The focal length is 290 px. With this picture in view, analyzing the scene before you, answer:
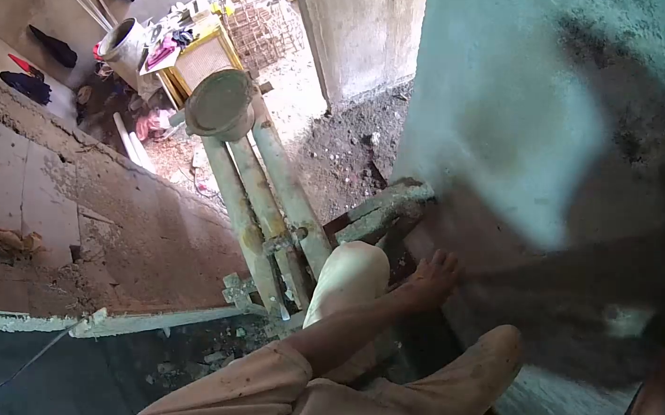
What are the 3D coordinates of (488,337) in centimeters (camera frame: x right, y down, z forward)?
(33.1, 27.1, 50.3)

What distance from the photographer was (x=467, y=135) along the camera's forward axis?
0.57 meters

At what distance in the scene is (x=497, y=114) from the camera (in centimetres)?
43.0

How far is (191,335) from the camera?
214.1cm

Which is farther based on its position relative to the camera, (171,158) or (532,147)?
(171,158)

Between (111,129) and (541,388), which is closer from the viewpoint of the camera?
(541,388)

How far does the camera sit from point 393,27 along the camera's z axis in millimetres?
1721

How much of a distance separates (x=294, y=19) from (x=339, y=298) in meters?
2.97

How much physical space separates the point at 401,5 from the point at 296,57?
1510 millimetres

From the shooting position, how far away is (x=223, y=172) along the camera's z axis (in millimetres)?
962

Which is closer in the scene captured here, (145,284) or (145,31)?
(145,284)

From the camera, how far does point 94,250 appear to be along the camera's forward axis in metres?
0.60

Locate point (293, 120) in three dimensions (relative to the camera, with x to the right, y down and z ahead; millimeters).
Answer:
(-354, -796, 2555)

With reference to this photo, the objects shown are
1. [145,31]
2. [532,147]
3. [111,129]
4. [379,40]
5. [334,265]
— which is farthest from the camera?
[111,129]

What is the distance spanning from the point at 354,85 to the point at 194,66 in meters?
1.57

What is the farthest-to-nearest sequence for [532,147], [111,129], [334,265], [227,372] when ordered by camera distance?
[111,129], [334,265], [532,147], [227,372]

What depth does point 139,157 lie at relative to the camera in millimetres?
2536

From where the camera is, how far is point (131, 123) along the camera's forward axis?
284.5 cm

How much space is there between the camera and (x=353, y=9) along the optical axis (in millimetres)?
1432

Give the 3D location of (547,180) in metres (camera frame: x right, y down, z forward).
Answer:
(0.355, -0.049, 0.382)

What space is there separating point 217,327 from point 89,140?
1.89 metres

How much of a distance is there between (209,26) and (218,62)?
1.371 feet

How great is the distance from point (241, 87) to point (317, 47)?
3.413 ft
